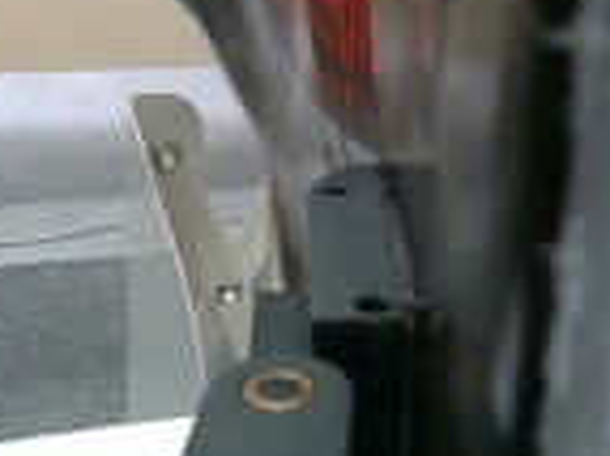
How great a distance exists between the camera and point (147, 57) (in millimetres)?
1527

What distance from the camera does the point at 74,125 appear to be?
2.081 m

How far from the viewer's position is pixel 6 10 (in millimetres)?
1410

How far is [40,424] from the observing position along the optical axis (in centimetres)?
131.7

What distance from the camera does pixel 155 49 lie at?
4.994ft

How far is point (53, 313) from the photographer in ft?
4.989

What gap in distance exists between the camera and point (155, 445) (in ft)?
1.266
